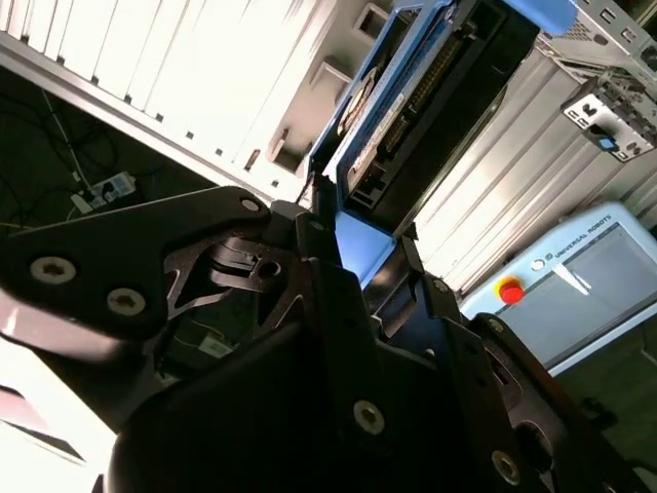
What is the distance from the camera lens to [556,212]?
545 mm

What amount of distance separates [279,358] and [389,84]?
0.344ft

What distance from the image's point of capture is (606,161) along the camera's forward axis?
0.509 metres

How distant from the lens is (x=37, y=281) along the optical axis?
0.206 ft

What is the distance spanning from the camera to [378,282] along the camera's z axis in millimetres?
140

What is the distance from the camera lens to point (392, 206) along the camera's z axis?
137 millimetres

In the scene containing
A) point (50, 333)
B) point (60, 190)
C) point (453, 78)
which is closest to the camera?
point (50, 333)

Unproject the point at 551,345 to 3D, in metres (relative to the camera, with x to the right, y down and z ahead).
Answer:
(0.344, 0.155, 0.617)

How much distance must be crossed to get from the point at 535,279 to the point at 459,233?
121 millimetres

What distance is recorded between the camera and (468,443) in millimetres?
71

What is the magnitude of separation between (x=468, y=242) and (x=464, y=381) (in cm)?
51.5

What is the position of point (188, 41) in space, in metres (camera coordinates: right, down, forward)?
(-0.153, -0.225, 0.446)

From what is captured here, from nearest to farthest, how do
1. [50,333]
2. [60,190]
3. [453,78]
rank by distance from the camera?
[50,333] → [453,78] → [60,190]

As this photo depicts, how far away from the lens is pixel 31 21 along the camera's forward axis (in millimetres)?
438

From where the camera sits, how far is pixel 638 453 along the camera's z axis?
85.18 inches

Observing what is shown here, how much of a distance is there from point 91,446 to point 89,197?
5.212 ft

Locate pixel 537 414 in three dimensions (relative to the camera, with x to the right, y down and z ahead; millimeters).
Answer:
(52, 42, 99)

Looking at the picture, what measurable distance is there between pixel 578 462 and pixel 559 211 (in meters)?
0.534

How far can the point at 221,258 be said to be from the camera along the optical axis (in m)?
0.105

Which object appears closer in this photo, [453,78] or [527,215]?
[453,78]

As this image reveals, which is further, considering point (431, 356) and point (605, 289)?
point (605, 289)

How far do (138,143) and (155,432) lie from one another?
146.6 cm

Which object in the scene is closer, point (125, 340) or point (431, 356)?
point (125, 340)
